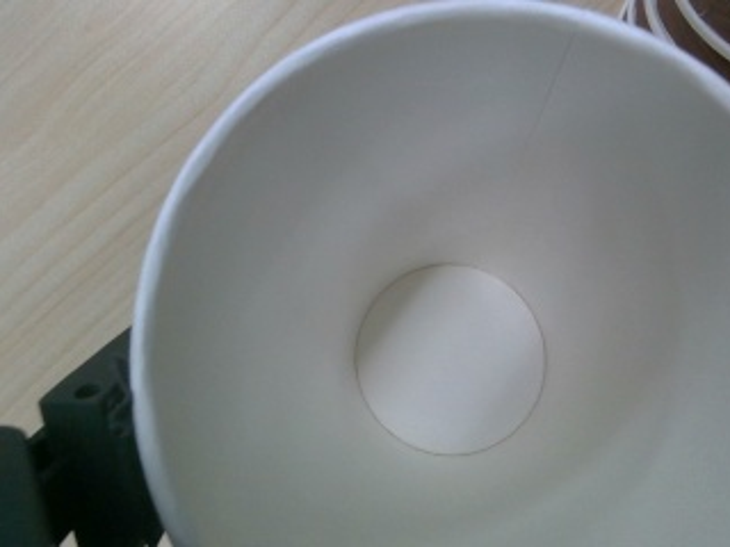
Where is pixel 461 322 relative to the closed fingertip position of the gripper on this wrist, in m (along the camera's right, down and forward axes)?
(0.010, 0.007, 0.032)

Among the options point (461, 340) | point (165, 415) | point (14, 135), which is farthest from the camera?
point (14, 135)

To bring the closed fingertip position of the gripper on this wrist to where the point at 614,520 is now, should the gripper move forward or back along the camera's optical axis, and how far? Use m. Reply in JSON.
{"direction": "back", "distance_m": 0.040}

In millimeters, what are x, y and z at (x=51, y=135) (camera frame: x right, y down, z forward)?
(-117, -52, 195)

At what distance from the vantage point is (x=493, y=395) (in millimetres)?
139

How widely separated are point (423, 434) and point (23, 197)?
16.7cm

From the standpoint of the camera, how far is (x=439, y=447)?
0.14m

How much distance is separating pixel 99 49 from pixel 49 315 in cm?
10.5

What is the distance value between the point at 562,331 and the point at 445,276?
0.04m

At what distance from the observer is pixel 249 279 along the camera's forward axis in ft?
0.26

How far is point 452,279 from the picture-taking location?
148 millimetres

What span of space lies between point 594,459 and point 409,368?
6.5 centimetres

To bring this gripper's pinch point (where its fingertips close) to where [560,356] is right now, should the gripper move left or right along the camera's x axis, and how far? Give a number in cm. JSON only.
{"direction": "right", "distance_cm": 2.8}

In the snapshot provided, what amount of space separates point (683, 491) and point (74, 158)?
21.1 centimetres

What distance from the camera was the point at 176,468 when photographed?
62 mm

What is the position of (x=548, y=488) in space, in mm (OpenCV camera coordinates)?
(34, 40, 88)

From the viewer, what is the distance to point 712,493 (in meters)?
0.06

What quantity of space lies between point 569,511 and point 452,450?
60mm

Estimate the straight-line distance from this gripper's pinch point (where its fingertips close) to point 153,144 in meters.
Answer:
0.14

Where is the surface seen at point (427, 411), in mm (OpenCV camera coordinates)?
(18, 39, 140)

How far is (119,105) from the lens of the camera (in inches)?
7.69

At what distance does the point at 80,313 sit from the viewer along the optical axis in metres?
0.18

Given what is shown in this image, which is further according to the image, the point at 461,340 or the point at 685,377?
the point at 461,340

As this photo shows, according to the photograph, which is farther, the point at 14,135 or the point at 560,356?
the point at 14,135

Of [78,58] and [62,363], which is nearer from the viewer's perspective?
[62,363]

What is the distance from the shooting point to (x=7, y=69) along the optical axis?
20.2cm

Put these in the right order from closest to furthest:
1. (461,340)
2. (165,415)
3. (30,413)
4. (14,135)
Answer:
(165,415) → (461,340) → (30,413) → (14,135)
